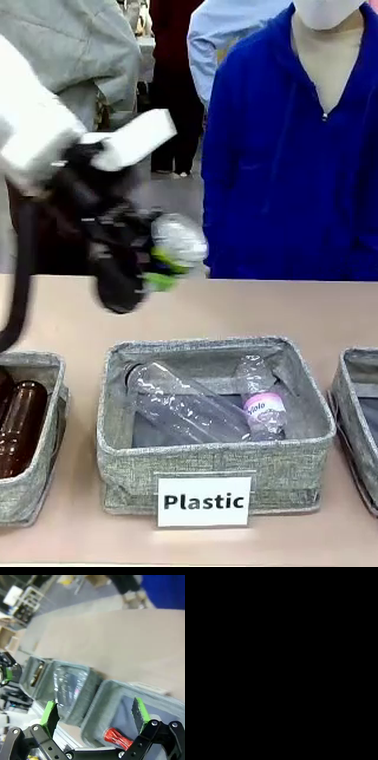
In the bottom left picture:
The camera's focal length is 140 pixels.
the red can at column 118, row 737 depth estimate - 14.5 inches
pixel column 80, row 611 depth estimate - 98.0 inches
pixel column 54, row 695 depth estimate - 26.5 inches
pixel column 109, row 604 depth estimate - 79.4 inches
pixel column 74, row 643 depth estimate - 29.3 inches
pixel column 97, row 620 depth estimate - 27.0 inches
